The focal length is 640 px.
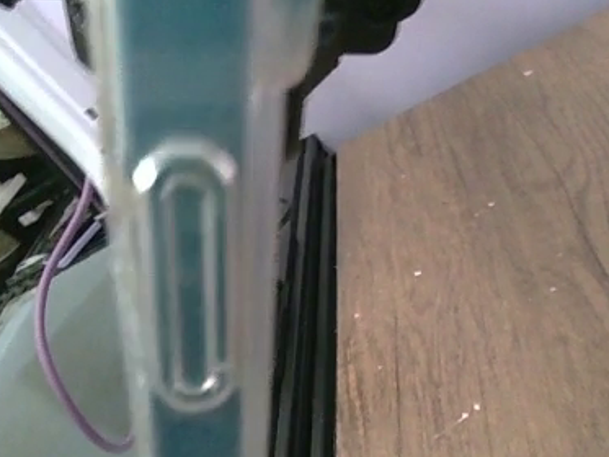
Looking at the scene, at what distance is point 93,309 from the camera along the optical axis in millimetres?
758

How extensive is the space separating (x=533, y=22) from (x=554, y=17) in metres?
0.022

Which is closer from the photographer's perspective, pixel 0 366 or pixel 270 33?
pixel 270 33

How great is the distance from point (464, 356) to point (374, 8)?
29.3 centimetres

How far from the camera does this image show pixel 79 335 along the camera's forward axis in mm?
722

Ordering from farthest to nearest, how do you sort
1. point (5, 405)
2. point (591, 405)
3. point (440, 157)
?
point (5, 405) → point (440, 157) → point (591, 405)

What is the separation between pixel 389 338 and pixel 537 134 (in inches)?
8.79

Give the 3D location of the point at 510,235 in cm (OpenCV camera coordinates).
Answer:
(14.6, 0.6, 45.9)

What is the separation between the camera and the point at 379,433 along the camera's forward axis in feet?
1.257

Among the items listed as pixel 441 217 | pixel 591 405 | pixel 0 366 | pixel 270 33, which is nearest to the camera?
pixel 270 33

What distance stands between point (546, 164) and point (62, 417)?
49.2 cm

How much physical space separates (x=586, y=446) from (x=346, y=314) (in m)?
0.214

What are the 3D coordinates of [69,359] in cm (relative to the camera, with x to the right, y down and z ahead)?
(-26.3, 14.7, 69.0)

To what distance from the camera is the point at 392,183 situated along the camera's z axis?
60.2 cm

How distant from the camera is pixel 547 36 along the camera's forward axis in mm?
718

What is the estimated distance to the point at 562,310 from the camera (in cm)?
38.2

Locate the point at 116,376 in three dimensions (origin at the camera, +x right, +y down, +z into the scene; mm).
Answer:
(-184, 145, 607)

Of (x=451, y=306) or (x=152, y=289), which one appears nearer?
(x=152, y=289)

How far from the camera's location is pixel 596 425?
0.314 meters

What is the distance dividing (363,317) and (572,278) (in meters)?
0.149

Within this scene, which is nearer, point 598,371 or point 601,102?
point 598,371

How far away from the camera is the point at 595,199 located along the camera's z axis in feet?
1.446

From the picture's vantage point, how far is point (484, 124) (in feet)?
1.953
